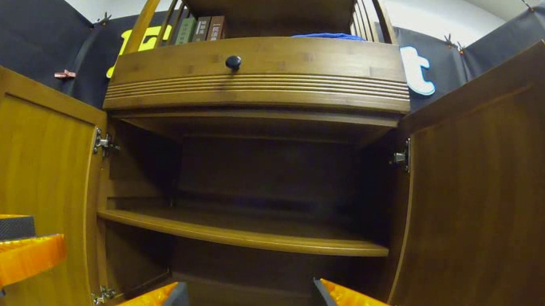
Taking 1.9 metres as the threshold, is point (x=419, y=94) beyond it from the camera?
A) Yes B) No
B

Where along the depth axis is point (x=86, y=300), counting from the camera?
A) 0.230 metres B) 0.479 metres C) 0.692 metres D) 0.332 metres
D

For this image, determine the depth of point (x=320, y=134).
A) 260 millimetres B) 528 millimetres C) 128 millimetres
B

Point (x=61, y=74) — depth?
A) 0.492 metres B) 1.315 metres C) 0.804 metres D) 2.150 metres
C

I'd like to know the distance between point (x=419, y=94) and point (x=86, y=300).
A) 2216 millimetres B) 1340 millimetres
B

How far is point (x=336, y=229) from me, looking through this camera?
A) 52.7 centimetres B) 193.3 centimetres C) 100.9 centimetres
A

